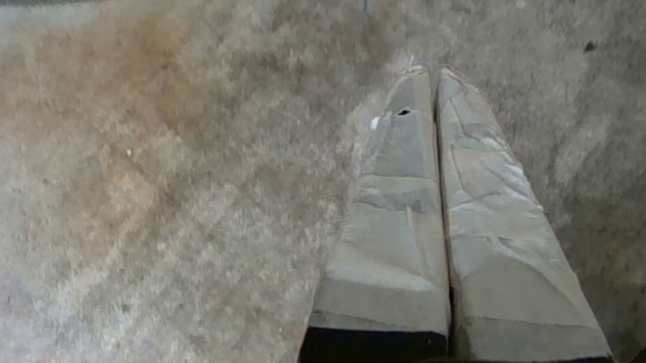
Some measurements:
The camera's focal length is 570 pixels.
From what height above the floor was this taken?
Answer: The camera is at 23.9 inches.
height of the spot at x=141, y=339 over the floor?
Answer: Its height is 0.0 inches.
